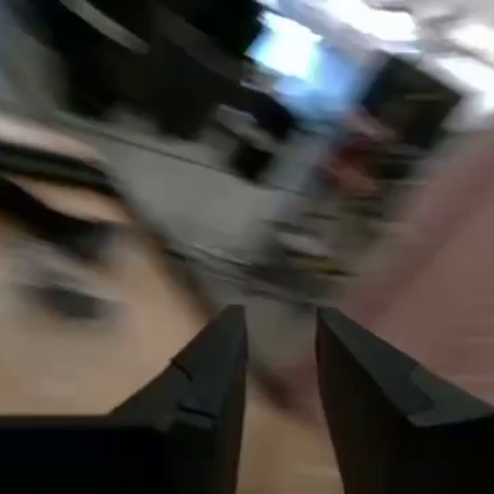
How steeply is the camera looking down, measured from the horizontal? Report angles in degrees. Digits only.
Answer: 20
